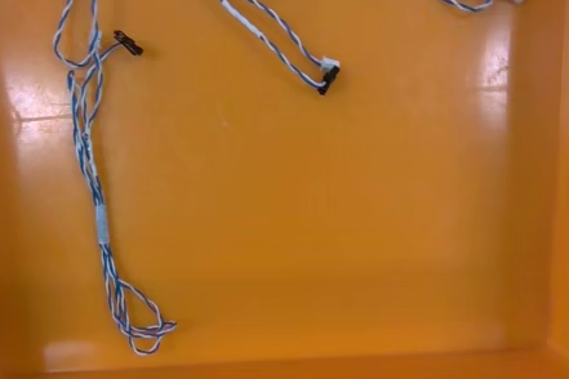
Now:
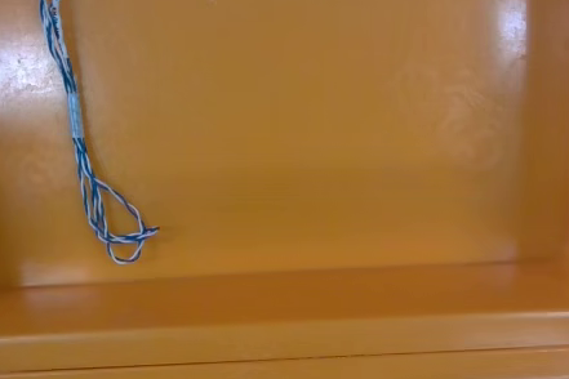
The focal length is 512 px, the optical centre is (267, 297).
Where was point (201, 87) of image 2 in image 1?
[216, 199]
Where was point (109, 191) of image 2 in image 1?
[131, 290]
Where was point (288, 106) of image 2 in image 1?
[294, 216]
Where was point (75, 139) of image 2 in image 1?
[101, 245]
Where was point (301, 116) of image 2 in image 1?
[305, 224]
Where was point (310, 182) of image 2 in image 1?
[314, 281]
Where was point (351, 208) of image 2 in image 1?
[351, 304]
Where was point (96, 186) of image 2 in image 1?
[119, 285]
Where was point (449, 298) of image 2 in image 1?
out of view
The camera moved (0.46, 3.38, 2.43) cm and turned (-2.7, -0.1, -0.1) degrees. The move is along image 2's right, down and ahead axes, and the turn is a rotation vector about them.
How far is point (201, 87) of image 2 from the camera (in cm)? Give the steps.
In image 1: (216, 199)
Lens distortion: small
Without the rotation = (216, 199) rotated by (2.7, 0.1, 0.1) degrees = (217, 174)
Shift in y = 174 - 87 = 87 px
Pixels from centre = 174 - 297 = -123 px
Depth = (focal length · move down - pixels from centre · move ahead) / shift = (512 · 3.38 - (-123) · 2.43) / 87 = (1730.56 - (-298.89)) / 87 = 2029.45 / 87 = 23.3 cm
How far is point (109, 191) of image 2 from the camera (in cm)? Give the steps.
In image 1: (131, 290)
Lens distortion: small
Without the rotation = (131, 290) rotated by (2.7, 0.1, 0.1) degrees = (132, 266)
Shift in y = 266 - 191 = 75 px
Pixels from centre = 266 - 297 = -31 px
Depth = (focal length · move down - pixels from centre · move ahead) / shift = (512 · 3.38 - (-31) · 2.43) / 75 = (1730.56 - (-75.33)) / 75 = 1805.89 / 75 = 24.1 cm
